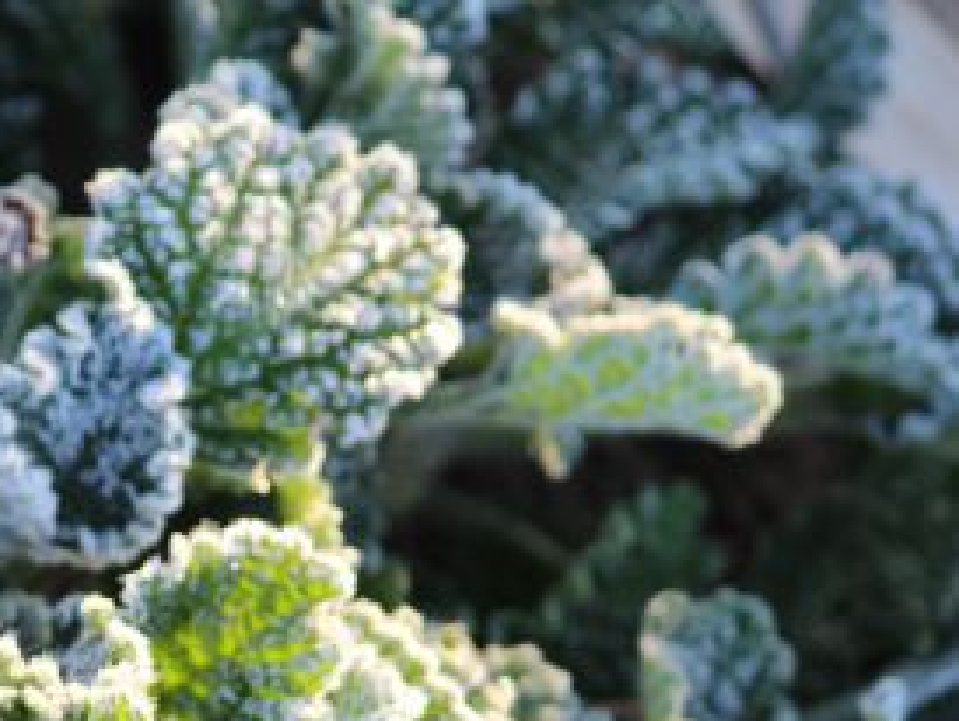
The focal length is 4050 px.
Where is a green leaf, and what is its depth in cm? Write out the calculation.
Location: (281, 274)
Endpoints: (166, 106), (383, 425)
Apparent size = √((383 - 166)² + (425 - 106)²) = 386 px
Actual size ≈ 3.1 cm
Depth = focal length · actual size / apparent size = 4050 · 3.1 / 386 = 32.5 cm
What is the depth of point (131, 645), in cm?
29.9
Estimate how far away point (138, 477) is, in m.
0.318
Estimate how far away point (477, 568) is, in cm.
39.7
